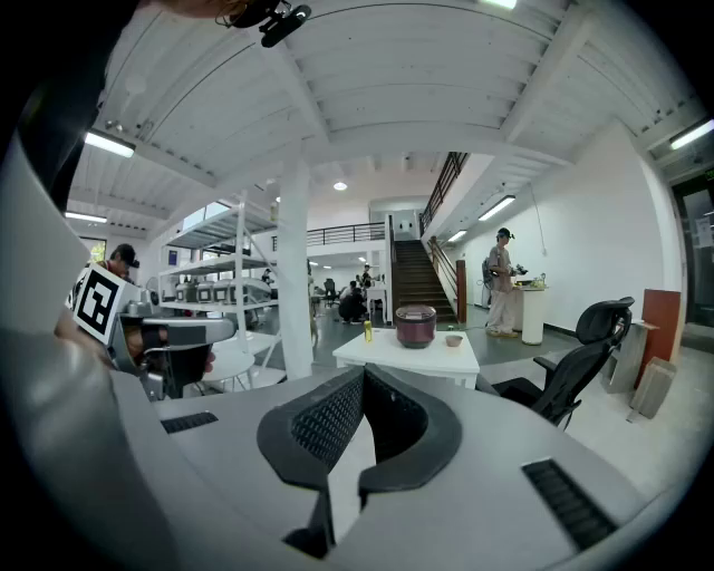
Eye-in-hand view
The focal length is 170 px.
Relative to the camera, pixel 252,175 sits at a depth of 1734 millimetres.
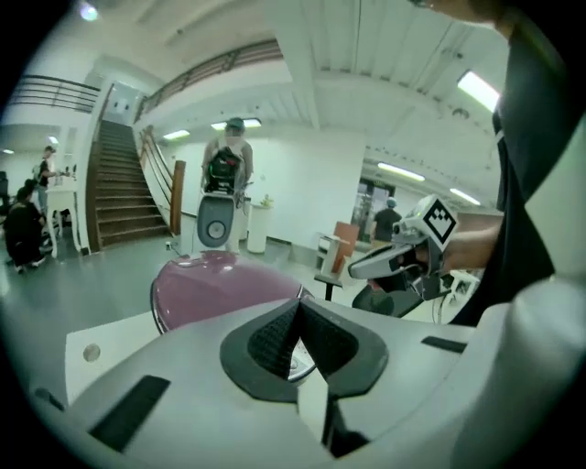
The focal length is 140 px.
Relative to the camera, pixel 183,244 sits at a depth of 1789 millimetres.
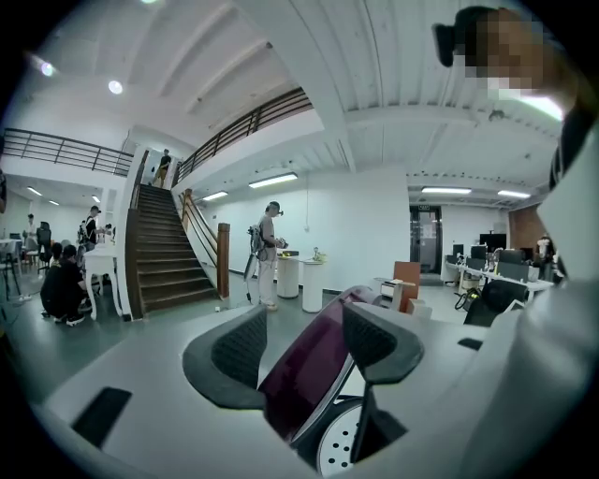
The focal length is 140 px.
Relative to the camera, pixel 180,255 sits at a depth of 2244 millimetres.
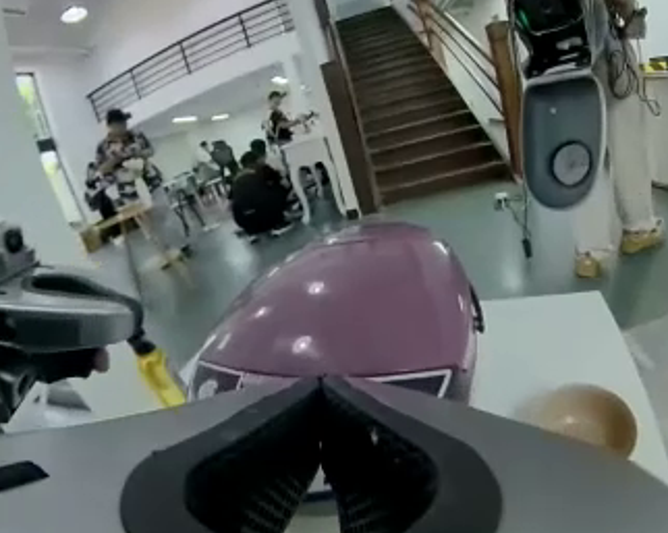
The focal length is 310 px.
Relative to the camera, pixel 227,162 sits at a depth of 5214 millimetres.
